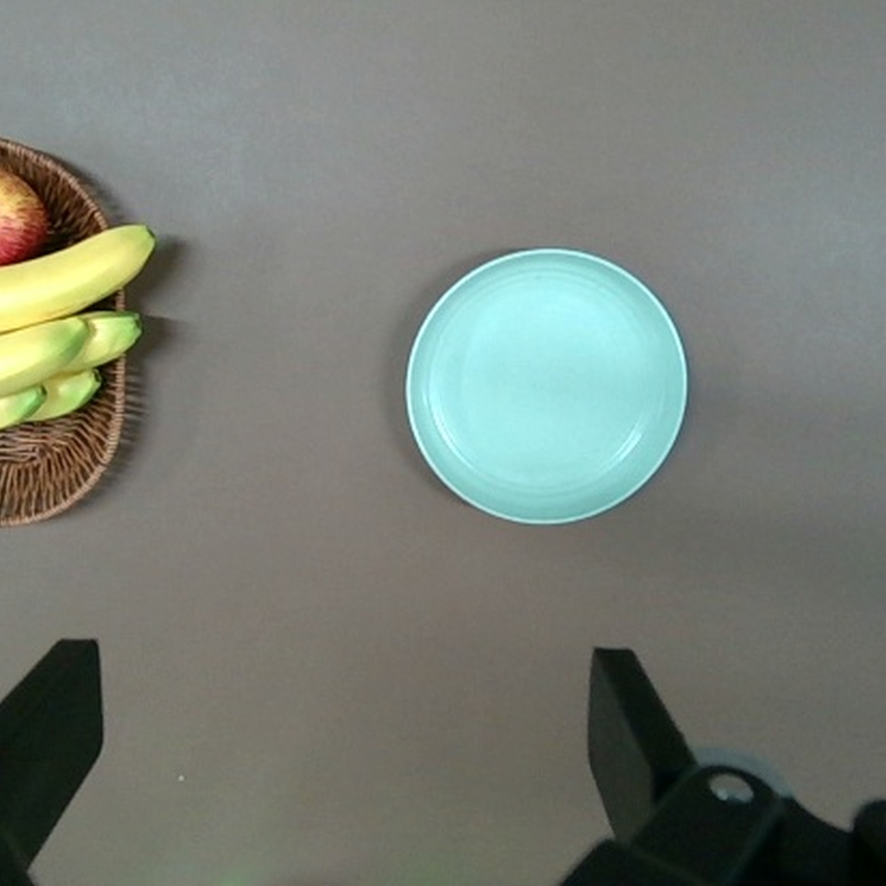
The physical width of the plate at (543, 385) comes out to 19.9 centimetres.
